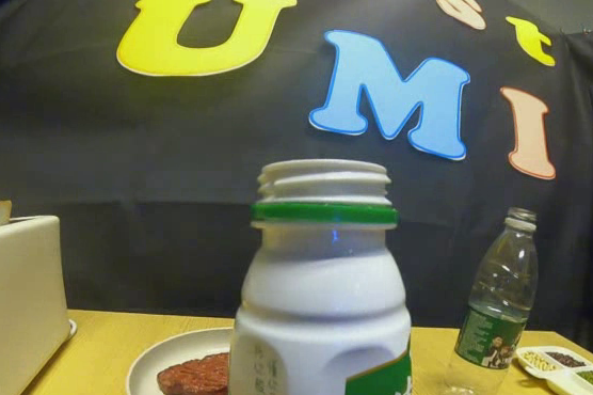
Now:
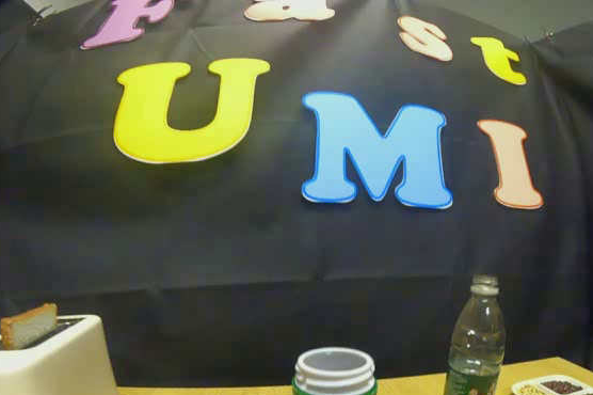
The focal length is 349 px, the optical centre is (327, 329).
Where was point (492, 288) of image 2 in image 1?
[529, 223]
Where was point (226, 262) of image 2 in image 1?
[213, 182]
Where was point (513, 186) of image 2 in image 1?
[528, 153]
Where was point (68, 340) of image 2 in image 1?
[9, 232]
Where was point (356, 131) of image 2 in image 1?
[376, 71]
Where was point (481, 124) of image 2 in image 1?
[504, 90]
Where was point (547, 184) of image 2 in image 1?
[562, 160]
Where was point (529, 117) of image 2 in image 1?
[553, 96]
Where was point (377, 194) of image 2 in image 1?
[388, 133]
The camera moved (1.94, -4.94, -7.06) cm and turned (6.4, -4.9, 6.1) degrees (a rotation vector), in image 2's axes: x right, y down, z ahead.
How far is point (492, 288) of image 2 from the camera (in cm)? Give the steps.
In image 1: (529, 223)
Lens distortion: too large to triangulate
Depth ≈ 34.7 cm
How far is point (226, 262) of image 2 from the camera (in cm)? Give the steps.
In image 1: (213, 182)
Lens distortion: too large to triangulate
Depth ≈ 56.2 cm
